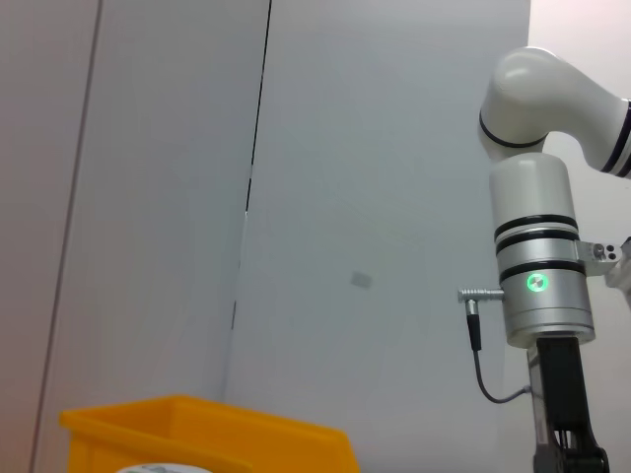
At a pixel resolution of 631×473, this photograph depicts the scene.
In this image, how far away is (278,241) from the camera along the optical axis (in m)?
0.927

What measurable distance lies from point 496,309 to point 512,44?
1.229ft

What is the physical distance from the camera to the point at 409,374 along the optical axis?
0.842 metres

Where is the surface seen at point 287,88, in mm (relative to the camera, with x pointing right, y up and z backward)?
(-34, 239, -951)

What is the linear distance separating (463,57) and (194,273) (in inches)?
19.34

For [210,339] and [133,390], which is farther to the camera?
[210,339]

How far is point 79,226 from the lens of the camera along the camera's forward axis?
57.6cm

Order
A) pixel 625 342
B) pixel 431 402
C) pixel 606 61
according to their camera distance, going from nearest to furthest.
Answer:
pixel 431 402, pixel 606 61, pixel 625 342

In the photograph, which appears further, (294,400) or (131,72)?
(294,400)

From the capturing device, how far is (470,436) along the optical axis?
80.8 centimetres

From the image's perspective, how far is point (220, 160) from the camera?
85.1 centimetres

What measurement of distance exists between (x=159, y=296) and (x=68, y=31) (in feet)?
1.033

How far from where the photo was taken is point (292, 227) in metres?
0.923

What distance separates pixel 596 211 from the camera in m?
2.524

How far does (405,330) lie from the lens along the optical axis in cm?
85.1

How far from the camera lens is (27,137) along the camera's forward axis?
0.506 meters

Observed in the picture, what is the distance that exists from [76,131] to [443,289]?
1.706 ft

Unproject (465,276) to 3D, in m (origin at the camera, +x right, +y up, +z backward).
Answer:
(0.218, -0.052, -0.836)

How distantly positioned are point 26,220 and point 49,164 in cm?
5.5

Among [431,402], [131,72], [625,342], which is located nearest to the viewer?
[131,72]

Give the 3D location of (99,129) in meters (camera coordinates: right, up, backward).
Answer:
(-0.205, 0.107, -0.591)

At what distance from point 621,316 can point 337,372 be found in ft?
6.538

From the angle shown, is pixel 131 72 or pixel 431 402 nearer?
pixel 131 72
